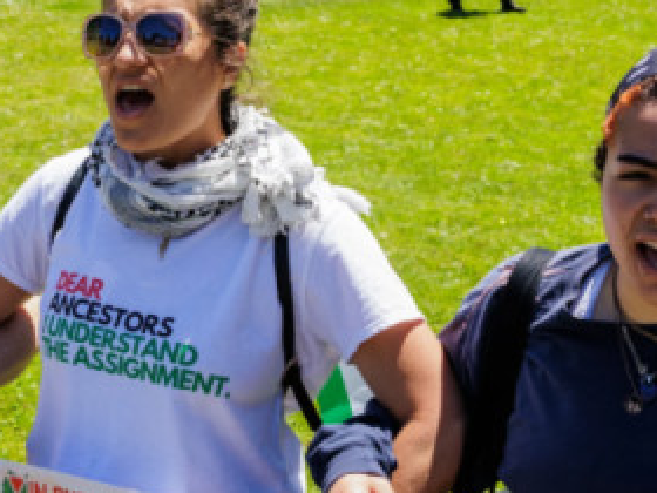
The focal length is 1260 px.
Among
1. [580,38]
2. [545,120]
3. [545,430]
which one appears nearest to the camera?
[545,430]

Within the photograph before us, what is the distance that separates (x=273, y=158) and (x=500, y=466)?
0.70 metres

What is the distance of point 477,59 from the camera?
1463 centimetres

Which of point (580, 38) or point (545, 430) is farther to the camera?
point (580, 38)

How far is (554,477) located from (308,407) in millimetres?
482

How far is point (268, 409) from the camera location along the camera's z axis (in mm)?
2419

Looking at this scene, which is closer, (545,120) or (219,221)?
(219,221)

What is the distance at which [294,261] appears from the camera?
235cm

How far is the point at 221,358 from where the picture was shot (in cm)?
232

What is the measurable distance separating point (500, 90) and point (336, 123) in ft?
7.61

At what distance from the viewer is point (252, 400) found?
93.0 inches

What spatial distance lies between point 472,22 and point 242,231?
15115 mm

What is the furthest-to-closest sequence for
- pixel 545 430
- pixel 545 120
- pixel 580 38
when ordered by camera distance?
pixel 580 38
pixel 545 120
pixel 545 430

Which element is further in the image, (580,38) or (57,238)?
(580,38)

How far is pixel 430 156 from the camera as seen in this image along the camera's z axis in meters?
10.6

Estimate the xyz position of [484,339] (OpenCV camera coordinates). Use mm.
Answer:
(289, 171, 2378)

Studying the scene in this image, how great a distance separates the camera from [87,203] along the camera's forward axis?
2.54 meters

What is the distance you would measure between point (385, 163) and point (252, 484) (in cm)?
802

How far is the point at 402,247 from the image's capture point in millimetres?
8234

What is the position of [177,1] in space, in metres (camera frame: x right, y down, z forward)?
(-0.29, -0.47, 2.41)

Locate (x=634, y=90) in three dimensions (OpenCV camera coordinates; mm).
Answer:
(508, -261, 2123)

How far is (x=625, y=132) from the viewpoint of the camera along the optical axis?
2125 mm

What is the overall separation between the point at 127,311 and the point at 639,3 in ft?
56.5
